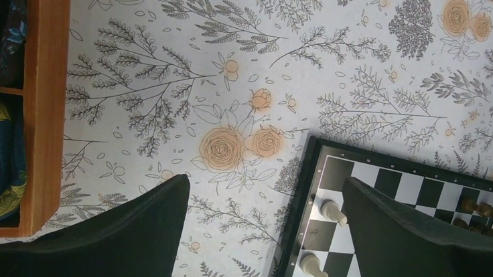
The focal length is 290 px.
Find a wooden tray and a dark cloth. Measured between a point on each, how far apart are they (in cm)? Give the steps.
Wooden tray: pixel (41, 91), depth ~ 17.0 cm
Dark cloth: pixel (4, 110), depth ~ 15.8 cm
Gap across the image ~ 1.7 cm
Depth gap = 17.0 - 15.8 = 1.2 cm
Distance = sqrt(gap across the image**2 + depth gap**2) = sqrt(1.7**2 + 1.2**2) = 2.1 cm
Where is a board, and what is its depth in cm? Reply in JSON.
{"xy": [427, 187], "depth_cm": 31.9}
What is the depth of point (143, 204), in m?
0.099
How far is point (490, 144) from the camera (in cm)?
36.4
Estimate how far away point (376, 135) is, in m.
0.304
